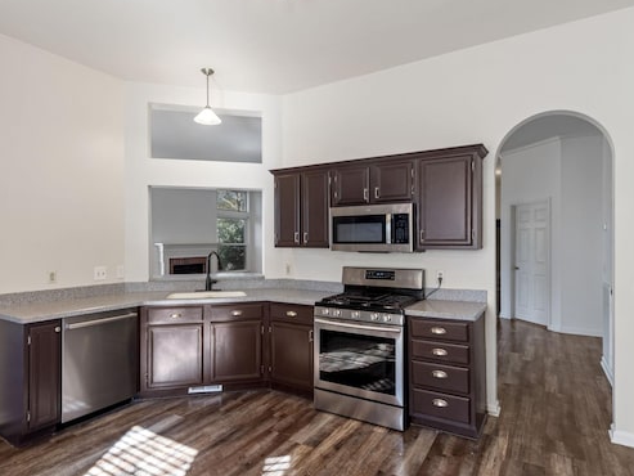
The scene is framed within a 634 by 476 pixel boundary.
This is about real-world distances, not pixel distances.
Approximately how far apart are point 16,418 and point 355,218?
118 inches

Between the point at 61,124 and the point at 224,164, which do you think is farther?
the point at 224,164

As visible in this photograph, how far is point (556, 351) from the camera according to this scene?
200 inches

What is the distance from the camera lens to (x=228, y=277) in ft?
13.5

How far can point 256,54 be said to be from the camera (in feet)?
11.1

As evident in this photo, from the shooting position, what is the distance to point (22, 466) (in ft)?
7.84

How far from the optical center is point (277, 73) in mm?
3787

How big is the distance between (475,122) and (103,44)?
320 cm

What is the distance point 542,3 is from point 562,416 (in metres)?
3.13

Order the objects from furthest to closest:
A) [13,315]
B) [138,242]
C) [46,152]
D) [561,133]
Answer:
[561,133] → [138,242] → [46,152] → [13,315]

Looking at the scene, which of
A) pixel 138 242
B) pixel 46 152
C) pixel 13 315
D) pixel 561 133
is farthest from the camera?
pixel 561 133

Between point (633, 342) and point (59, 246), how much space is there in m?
4.60

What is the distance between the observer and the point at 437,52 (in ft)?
11.3

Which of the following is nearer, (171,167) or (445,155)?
(445,155)

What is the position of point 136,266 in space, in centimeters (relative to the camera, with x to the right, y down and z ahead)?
(-185, 30, 387)

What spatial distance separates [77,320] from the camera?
9.46ft

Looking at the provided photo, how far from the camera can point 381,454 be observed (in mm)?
2620

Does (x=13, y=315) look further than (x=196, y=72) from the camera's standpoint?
No

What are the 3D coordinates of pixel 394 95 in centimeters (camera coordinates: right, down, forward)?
(73, -136, 373)

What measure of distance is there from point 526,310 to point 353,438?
5161mm

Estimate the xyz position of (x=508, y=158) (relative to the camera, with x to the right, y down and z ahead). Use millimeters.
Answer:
(3376, -1401, 6998)

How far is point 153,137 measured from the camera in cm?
585

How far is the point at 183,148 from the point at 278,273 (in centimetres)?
344
